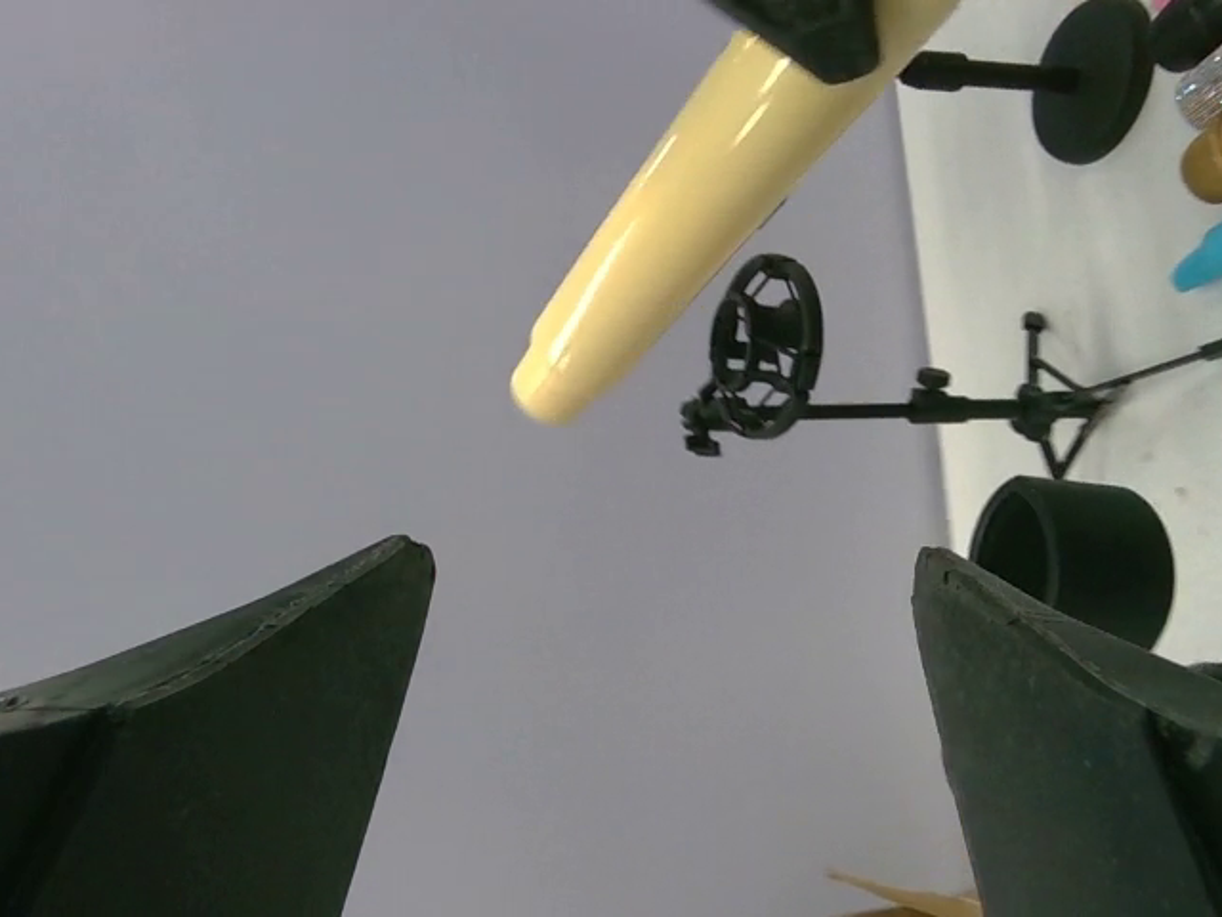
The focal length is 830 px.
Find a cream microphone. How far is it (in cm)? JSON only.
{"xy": [758, 123], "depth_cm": 18.2}
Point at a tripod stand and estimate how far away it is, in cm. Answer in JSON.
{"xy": [764, 335], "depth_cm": 41.1}
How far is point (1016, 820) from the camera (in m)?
0.101
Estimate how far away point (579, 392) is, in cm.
24.3
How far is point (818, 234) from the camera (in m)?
0.826
